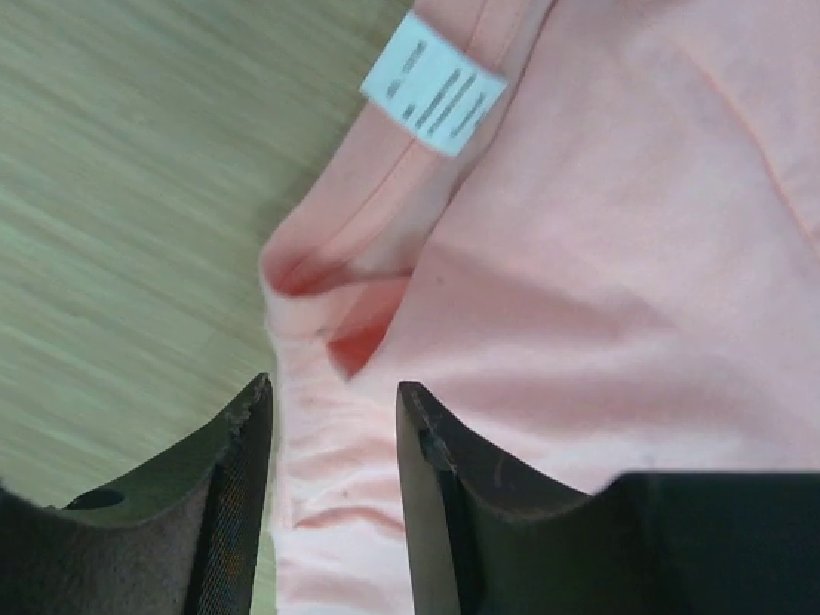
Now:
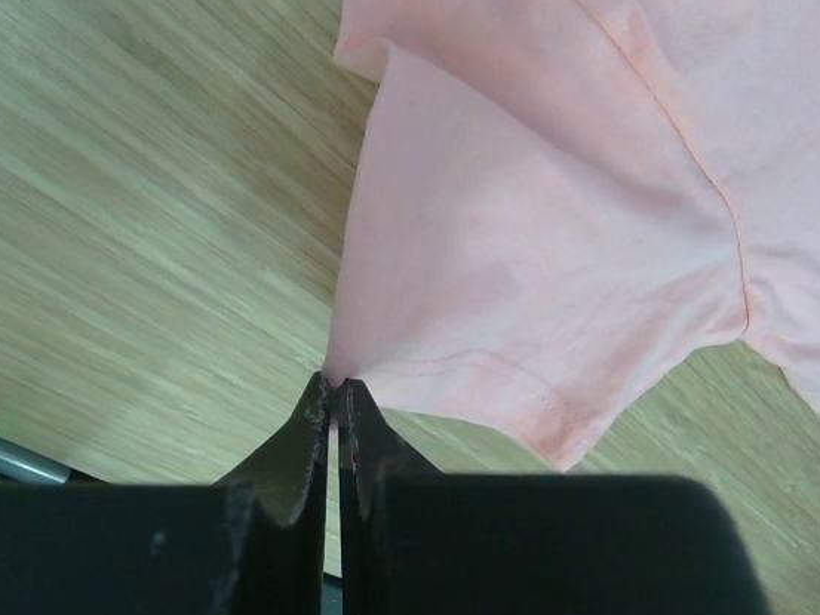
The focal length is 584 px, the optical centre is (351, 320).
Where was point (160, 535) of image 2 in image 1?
on the gripper
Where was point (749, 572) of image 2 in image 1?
on the gripper
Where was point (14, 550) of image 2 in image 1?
on the gripper
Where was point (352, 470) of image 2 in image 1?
on the gripper
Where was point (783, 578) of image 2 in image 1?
out of view
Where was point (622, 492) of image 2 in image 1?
on the gripper
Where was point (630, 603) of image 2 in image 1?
on the gripper
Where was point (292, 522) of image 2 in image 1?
on the gripper
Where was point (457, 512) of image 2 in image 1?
on the gripper
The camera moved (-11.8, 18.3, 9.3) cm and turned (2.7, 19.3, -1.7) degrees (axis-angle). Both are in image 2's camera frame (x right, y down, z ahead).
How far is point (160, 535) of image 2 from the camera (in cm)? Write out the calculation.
Same point in image 1: it moves with the camera, so can't triangulate
Depth: about 3.2 cm
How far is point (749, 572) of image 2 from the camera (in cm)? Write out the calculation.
Same point in image 1: it moves with the camera, so can't triangulate
Depth: about 3.2 cm
